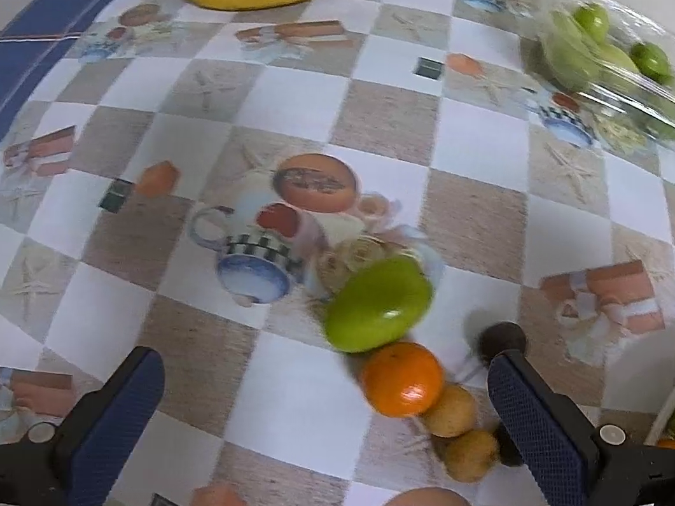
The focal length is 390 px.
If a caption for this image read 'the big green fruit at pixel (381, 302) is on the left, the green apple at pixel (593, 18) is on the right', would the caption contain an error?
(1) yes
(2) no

2

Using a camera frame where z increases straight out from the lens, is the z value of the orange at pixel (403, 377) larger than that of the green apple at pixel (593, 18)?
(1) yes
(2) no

2

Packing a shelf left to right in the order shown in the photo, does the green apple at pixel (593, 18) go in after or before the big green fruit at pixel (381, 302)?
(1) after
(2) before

1

